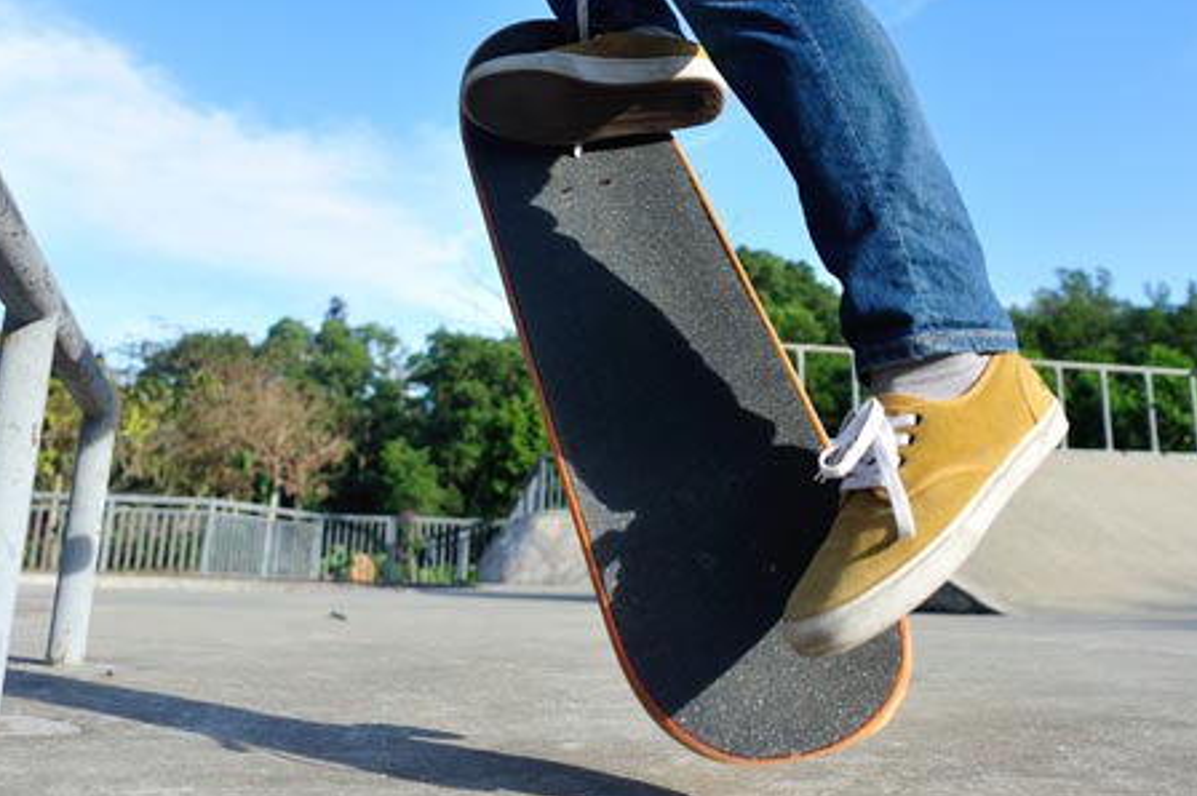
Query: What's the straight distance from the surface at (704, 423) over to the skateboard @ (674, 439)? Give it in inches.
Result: 1.2 inches
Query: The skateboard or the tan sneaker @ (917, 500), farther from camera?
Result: the skateboard
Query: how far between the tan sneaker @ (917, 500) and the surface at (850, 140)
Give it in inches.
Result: 10.8 inches
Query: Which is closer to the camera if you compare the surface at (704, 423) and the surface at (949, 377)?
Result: the surface at (949, 377)
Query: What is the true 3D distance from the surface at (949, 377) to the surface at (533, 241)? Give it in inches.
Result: 17.8 inches
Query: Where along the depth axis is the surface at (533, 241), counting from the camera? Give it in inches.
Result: 48.9 inches
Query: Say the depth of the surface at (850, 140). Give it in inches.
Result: 38.8 inches
